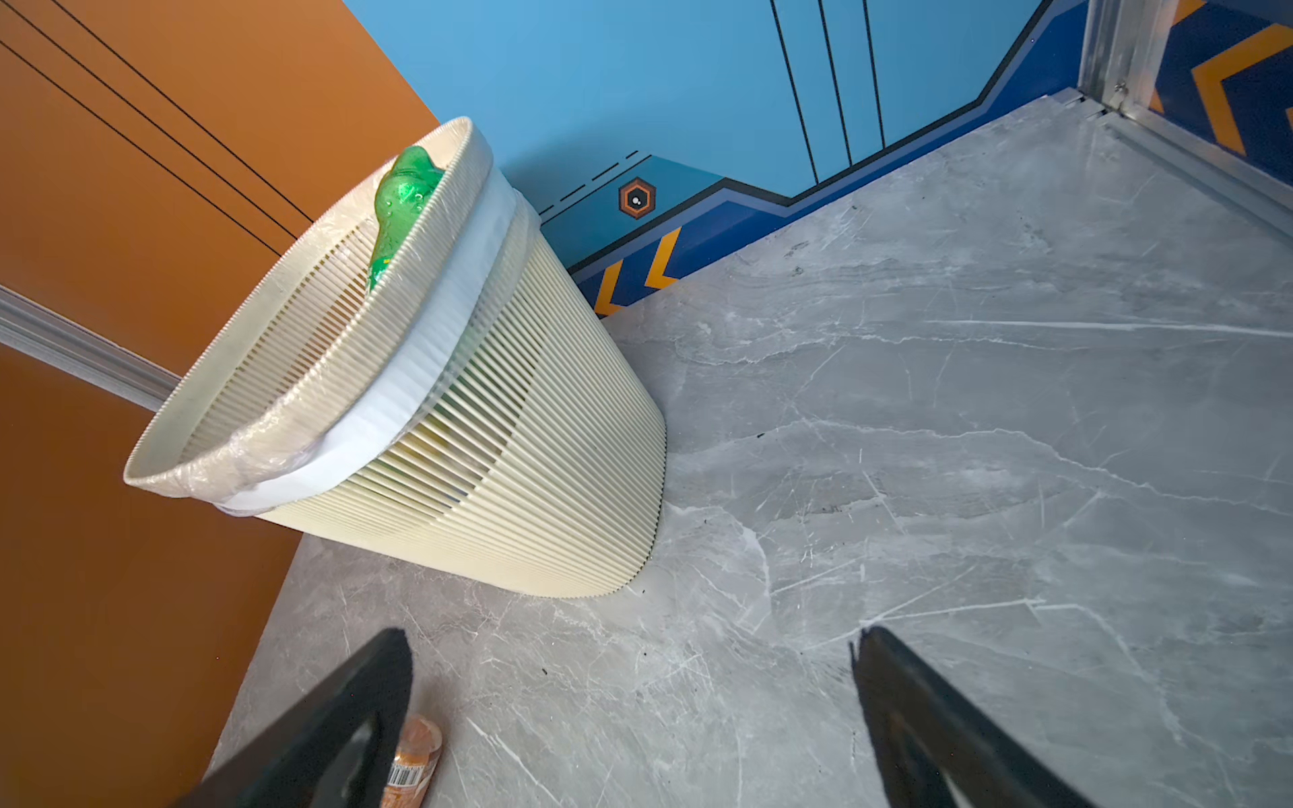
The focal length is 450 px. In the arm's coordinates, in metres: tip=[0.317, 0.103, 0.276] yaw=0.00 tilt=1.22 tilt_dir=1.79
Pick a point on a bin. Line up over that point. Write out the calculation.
Bin: pixel (428, 419)
Spot straight below the gripper: (854, 740)
Error right in the image ~ -0.122 m
Error up in the image ~ 0.113 m
Image right, in the arm's axes = (cos(yaw), sin(yaw)) = (cos(0.00), sin(0.00)) = (1.000, 0.000)
Image up, in the arm's axes = (-sin(yaw), cos(yaw)) = (0.000, 1.000)
Move = error right * image right + error up * image up = -0.122 * (1.000, 0.000) + 0.113 * (0.000, 1.000) = (-0.122, 0.113) m
Goal = tip + move = (0.317, 0.103) + (-0.122, 0.113) = (0.195, 0.216) m
Distance to move = sqrt((-0.122)**2 + 0.113**2) = 0.166 m
Already lined up (within 0.02 m)? 0.166 >= 0.02, so no
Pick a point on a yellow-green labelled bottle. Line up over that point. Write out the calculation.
Yellow-green labelled bottle: pixel (406, 189)
Spot straight below the gripper: (854, 740)
Error right in the image ~ -0.113 m
Error up in the image ~ 0.217 m
Image right, in the arm's axes = (cos(yaw), sin(yaw)) = (cos(0.00), sin(0.00)) = (1.000, 0.000)
Image up, in the arm's axes = (-sin(yaw), cos(yaw)) = (0.000, 1.000)
Move = error right * image right + error up * image up = -0.113 * (1.000, 0.000) + 0.217 * (0.000, 1.000) = (-0.113, 0.217) m
Goal = tip + move = (0.317, 0.103) + (-0.113, 0.217) = (0.204, 0.320) m
Distance to move = sqrt((-0.113)**2 + 0.217**2) = 0.245 m
Already lined up (within 0.02 m)? 0.245 >= 0.02, so no
